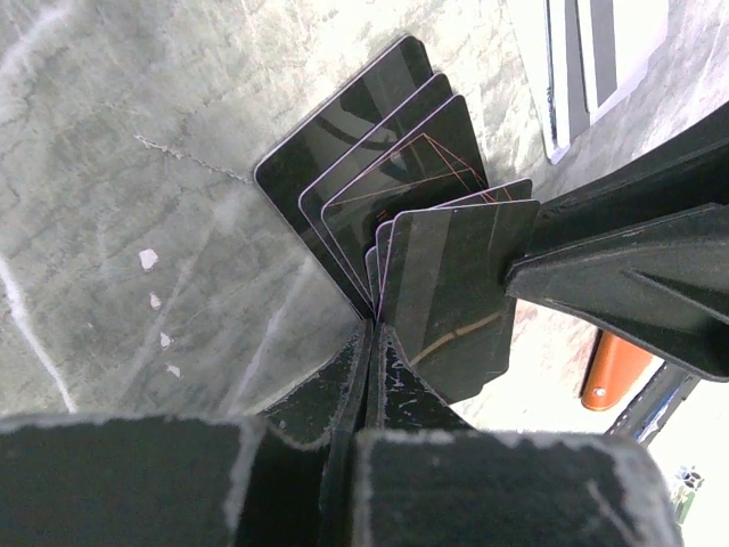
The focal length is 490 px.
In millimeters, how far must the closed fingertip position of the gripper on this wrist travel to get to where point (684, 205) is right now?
107

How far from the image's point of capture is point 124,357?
0.361 ft

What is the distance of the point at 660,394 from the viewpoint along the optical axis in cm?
43.0

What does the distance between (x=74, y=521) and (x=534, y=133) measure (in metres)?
0.170

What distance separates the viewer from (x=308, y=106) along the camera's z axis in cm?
11.3

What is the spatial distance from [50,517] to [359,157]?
10.5 centimetres

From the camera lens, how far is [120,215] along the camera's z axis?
98 mm

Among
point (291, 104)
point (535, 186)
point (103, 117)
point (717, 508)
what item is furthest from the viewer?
point (717, 508)

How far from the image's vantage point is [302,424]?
0.076 meters

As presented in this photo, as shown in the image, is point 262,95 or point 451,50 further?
point 451,50

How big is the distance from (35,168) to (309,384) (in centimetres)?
6.1

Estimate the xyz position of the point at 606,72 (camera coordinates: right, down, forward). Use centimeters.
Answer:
(8.7, -7.2, 17.1)

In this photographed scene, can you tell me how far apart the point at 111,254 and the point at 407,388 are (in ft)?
0.209

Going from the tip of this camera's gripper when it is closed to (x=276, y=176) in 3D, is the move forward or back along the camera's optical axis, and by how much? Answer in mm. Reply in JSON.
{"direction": "back", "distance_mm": 35}

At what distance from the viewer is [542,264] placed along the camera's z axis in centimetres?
14.9

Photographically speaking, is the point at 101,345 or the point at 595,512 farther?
the point at 101,345

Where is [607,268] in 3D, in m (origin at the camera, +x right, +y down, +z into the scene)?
(0.073, -0.002, 0.143)

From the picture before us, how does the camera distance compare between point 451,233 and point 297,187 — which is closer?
point 297,187

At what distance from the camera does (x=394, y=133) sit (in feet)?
0.422

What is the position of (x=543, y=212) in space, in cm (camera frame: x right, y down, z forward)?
(6.1, -2.1, 16.3)

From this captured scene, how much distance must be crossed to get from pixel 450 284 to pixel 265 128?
0.247 ft

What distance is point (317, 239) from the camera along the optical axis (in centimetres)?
12.7

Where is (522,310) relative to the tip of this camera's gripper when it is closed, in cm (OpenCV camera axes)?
(6.6, -0.2, 6.2)

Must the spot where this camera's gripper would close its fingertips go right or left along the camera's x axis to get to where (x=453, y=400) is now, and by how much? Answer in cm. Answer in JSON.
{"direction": "right", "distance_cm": 3.0}

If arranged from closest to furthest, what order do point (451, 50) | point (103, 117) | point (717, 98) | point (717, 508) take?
point (103, 117) < point (451, 50) < point (717, 98) < point (717, 508)

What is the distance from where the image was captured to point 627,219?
0.158 metres

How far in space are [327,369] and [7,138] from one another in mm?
69
